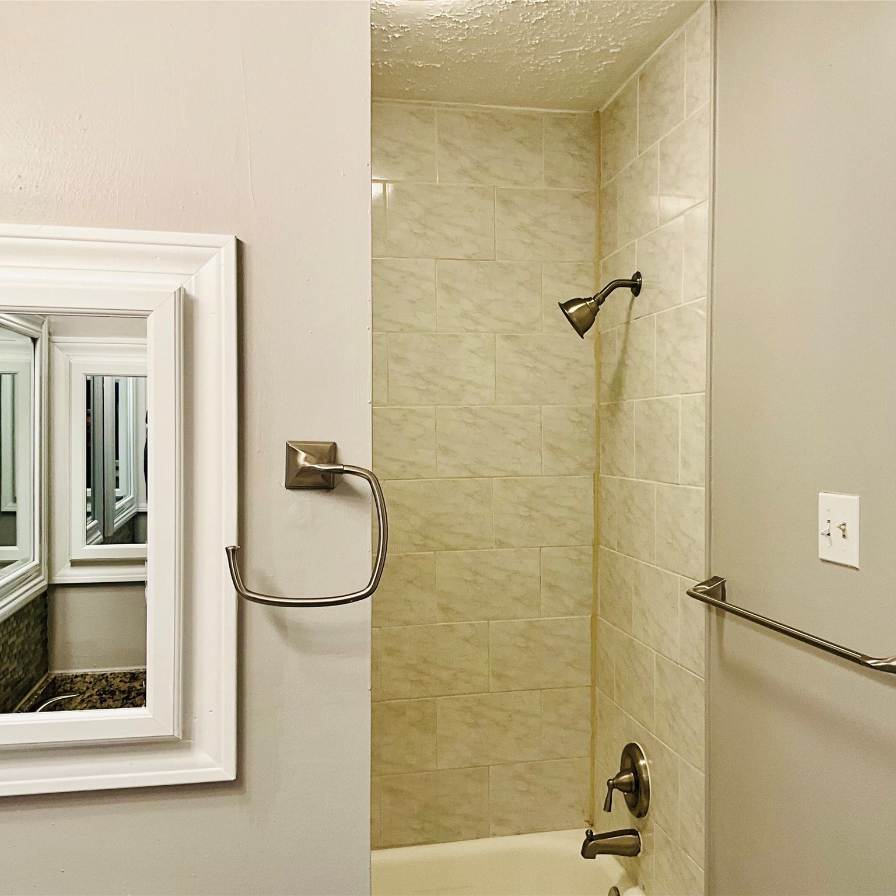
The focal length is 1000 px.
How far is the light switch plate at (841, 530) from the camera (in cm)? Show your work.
Opposite edges: (838, 493), (838, 563)
Actual span ≈ 11.3 cm
Span in pixels = 563 - 493 = 70 px
Depth = focal length × actual span / span in pixels = 1000 × 11.3 / 70 = 161.4 cm
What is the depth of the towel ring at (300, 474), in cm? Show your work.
Opposite edges: (306, 441), (306, 607)
Actual span ≈ 18.2 cm
Span in pixels = 607 - 441 = 166 px
Depth = focal length × actual span / span in pixels = 1000 × 18.2 / 166 = 109.6 cm
